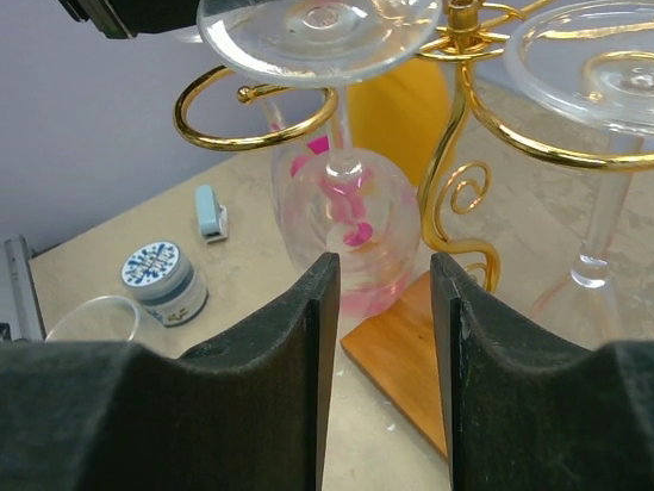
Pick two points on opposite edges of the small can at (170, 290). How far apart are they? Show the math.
True size ≈ 9.0 cm
Endpoints: (138, 250), (192, 317)
Apparent size = √((192 − 138)² + (317 − 250)²) = 86 px
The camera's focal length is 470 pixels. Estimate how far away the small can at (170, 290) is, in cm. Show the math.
Depth = focal length × true size ÷ apparent size = 470 × 9.0 ÷ 86 = 49.2 cm
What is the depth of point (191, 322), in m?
0.502
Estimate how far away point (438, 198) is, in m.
0.249
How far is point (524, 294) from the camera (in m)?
0.473
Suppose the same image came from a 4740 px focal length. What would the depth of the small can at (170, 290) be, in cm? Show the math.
Depth = focal length × true size ÷ apparent size = 4740 × 9.0 ÷ 86 = 496.0 cm
